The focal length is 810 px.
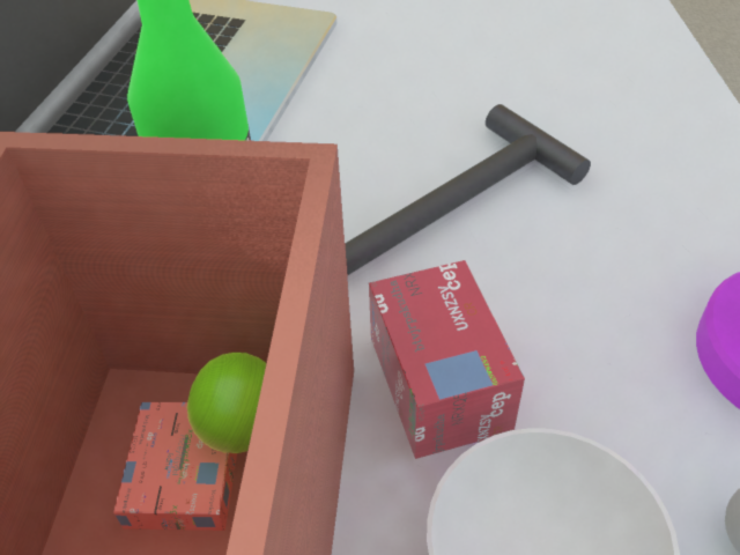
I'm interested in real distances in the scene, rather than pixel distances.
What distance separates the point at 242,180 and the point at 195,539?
0.784 feet

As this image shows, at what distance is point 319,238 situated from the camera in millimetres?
402

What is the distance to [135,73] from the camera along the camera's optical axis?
0.520 m

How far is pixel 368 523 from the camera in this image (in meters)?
0.534

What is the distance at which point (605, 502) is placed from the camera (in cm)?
51.6

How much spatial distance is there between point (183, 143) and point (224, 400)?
15.8cm

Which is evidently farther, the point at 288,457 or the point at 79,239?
the point at 79,239

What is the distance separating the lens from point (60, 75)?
2.753 feet

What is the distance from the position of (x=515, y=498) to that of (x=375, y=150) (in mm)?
380

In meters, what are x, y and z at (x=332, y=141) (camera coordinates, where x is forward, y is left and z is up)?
(0.796, 0.037, 0.134)

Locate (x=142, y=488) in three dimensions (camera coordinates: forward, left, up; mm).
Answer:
(524, 147, -137)

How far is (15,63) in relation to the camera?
786mm

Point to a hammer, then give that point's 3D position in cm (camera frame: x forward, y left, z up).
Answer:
(471, 184), at (71.6, -9.0, 8.2)

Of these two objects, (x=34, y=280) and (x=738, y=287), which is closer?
(x=34, y=280)

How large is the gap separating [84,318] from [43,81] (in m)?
0.360

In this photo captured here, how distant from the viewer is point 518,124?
2.509ft

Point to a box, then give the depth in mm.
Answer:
[174,475], 529 mm

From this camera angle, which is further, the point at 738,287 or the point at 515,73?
the point at 515,73

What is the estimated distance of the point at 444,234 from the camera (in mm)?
708
